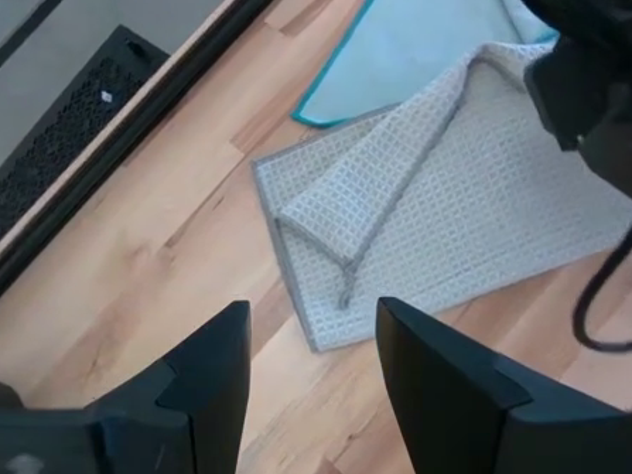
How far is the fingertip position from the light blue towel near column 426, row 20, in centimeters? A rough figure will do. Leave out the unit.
40
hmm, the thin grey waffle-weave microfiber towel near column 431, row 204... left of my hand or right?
right
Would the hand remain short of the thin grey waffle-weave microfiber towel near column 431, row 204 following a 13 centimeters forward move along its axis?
yes
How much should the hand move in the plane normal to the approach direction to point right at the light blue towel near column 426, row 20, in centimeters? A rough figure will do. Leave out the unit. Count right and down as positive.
(13, -10)
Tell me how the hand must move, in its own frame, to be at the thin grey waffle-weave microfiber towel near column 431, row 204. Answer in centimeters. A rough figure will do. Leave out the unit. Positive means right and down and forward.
(12, 5, 27)
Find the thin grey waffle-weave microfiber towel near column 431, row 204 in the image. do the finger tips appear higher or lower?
lower
